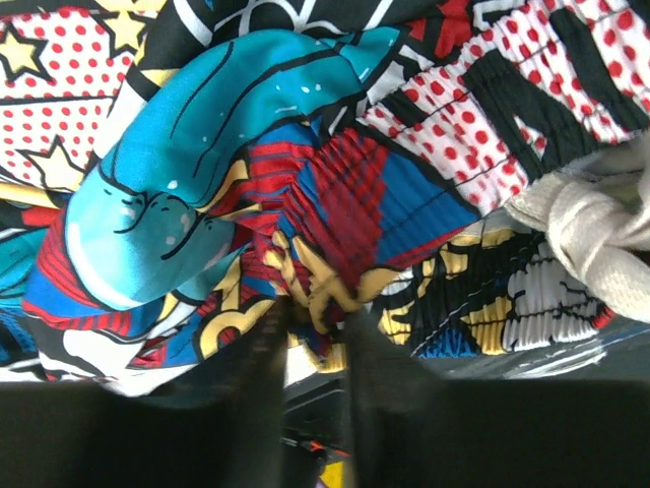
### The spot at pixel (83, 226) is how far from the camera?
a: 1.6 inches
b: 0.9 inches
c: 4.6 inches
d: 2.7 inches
c

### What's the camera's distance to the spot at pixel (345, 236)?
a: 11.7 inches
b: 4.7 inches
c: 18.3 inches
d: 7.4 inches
b

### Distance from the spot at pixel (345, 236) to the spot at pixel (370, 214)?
0.4 inches

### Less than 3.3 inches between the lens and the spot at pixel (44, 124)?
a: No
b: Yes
a

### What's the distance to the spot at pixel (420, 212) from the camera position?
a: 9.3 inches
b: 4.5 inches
b

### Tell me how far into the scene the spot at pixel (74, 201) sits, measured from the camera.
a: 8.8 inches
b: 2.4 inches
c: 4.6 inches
c

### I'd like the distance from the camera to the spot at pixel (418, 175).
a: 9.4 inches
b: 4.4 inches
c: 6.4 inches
b

